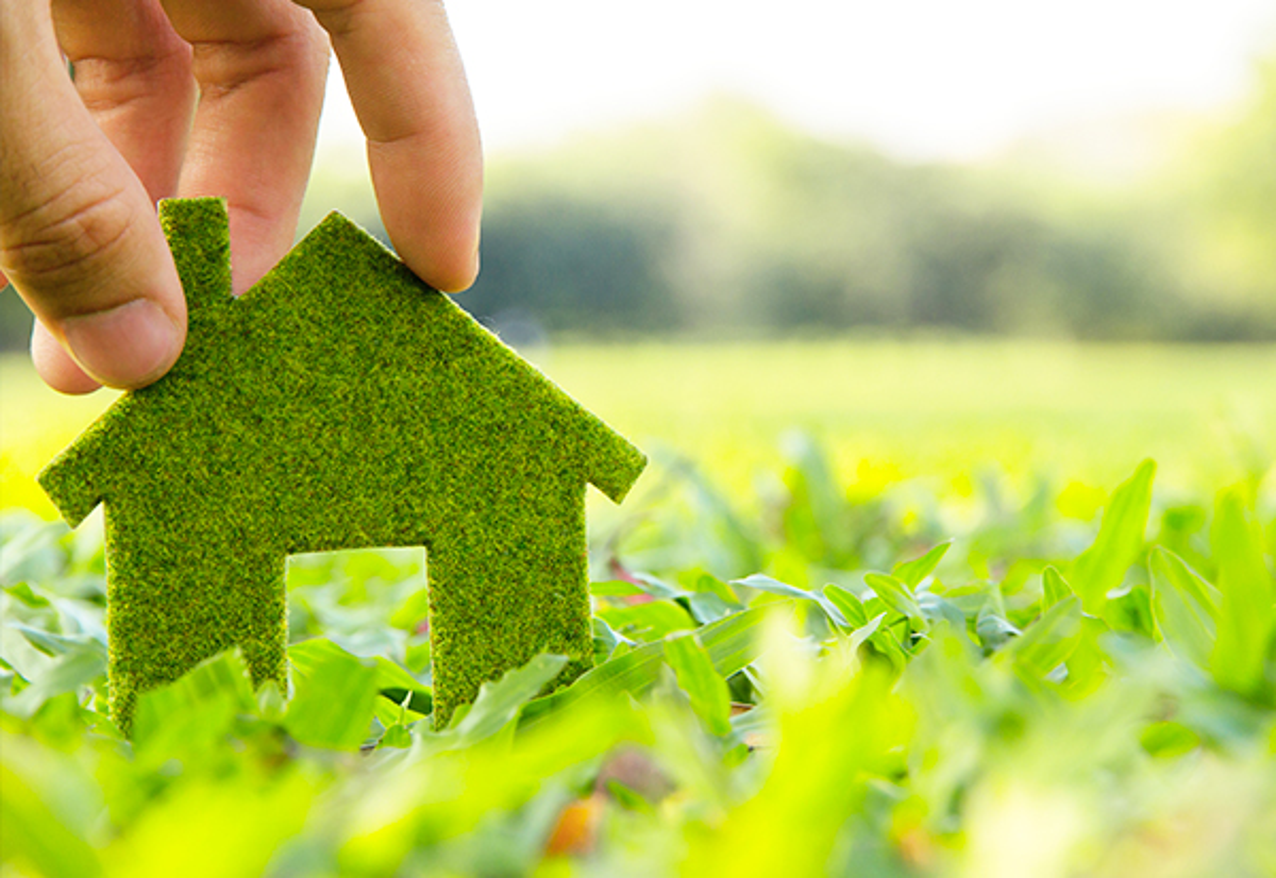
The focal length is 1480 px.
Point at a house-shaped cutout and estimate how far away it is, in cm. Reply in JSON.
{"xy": [339, 468], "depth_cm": 20.6}
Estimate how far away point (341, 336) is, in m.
0.208
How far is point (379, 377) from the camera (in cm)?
20.8
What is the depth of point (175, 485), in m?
0.204
